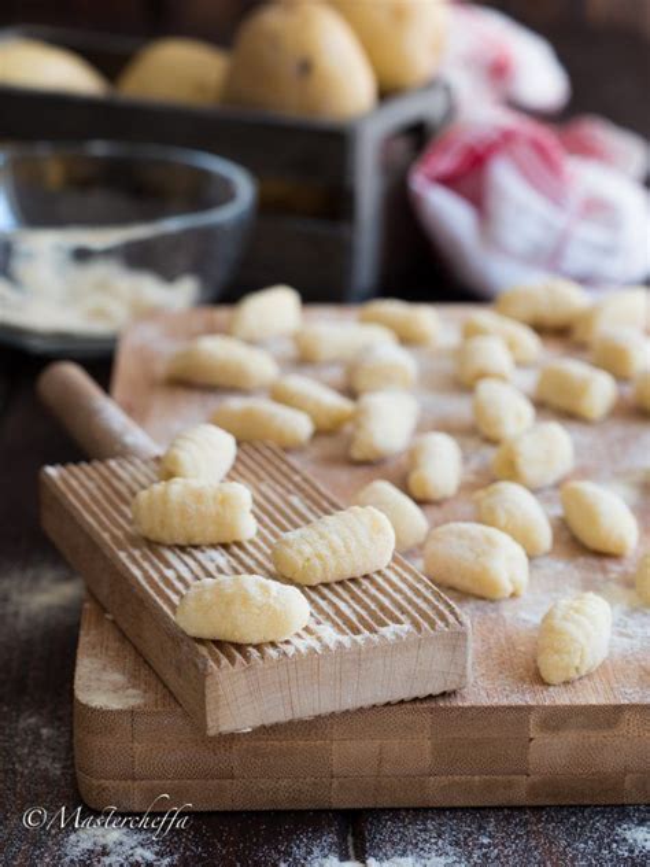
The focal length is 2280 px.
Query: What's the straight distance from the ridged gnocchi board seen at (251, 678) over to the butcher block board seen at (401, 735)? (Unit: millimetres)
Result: 44mm
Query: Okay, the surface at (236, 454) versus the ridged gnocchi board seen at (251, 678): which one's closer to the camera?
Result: the ridged gnocchi board seen at (251, 678)
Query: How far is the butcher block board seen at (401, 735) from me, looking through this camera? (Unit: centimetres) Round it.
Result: 55cm
